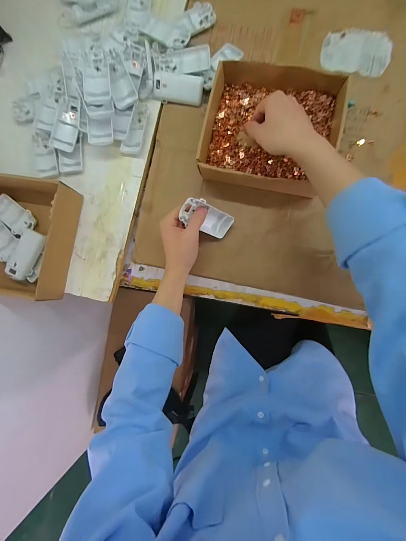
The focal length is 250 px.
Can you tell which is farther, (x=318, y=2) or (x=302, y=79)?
(x=318, y=2)

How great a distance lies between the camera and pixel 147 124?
0.466m

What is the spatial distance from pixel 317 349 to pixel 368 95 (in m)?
0.472

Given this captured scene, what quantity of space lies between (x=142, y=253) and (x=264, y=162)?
0.272 meters

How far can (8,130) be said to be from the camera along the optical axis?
50.6 cm

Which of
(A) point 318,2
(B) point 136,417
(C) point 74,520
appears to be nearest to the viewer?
(C) point 74,520

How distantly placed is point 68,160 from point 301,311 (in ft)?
1.685

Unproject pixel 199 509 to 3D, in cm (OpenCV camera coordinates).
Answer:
(-0.4, 26.4, 28.0)

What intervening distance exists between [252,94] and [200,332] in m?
0.911

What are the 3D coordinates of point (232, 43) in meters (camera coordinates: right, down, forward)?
(0.056, -0.429, 0.477)

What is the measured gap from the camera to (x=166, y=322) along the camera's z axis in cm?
40.5

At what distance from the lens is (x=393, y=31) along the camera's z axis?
437mm

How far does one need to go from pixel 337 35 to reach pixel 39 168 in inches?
23.44

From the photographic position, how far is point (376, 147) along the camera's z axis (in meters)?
0.427

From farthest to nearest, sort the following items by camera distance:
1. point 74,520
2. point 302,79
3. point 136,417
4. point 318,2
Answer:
1. point 318,2
2. point 302,79
3. point 136,417
4. point 74,520

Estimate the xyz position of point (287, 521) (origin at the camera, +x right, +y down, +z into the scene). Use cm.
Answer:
(6.9, 20.6, 20.9)

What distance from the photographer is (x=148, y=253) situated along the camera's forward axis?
481mm

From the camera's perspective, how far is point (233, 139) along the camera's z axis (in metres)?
0.454

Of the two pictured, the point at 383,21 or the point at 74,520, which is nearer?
the point at 74,520

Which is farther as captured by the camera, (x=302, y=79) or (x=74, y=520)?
(x=302, y=79)

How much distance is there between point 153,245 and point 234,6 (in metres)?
0.481

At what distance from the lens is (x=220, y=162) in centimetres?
44.2

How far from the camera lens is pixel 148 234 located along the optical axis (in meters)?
0.484
